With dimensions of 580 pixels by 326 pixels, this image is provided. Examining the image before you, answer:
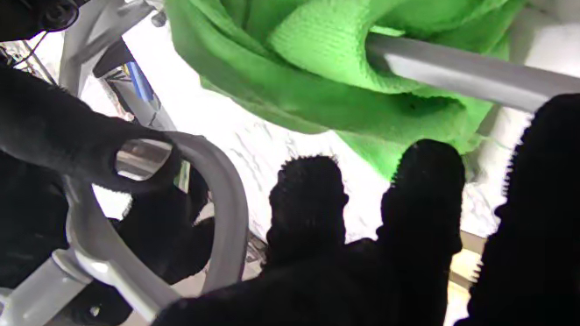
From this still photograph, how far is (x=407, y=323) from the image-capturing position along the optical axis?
10.4 cm

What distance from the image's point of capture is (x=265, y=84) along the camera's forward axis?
17.4 centimetres

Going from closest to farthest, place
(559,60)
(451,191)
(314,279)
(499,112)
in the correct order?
1. (314,279)
2. (451,191)
3. (559,60)
4. (499,112)

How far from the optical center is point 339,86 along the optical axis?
18.0cm

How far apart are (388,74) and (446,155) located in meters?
0.051

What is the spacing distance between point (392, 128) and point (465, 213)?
6.84 inches

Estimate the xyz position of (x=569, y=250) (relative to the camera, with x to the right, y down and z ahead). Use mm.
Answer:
(58, 18, 93)

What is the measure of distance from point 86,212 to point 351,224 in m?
0.382

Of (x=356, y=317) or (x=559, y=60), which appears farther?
(x=559, y=60)

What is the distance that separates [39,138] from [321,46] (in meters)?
0.089

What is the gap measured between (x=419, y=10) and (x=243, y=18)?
0.063 metres

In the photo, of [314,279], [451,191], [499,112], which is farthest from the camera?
[499,112]

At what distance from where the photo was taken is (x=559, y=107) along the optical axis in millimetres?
104

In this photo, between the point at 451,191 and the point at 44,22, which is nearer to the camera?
the point at 451,191

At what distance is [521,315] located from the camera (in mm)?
92

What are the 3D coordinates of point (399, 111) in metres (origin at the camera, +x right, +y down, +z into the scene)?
(0.043, -0.020, 0.183)

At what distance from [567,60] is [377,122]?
9.5 centimetres

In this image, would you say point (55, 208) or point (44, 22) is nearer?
point (55, 208)

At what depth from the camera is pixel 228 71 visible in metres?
0.175

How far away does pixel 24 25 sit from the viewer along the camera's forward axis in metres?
0.219

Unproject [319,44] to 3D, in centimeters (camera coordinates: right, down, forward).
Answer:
(1.0, -3.9, 15.9)

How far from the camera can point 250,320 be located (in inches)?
2.88

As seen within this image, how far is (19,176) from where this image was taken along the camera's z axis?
0.172m
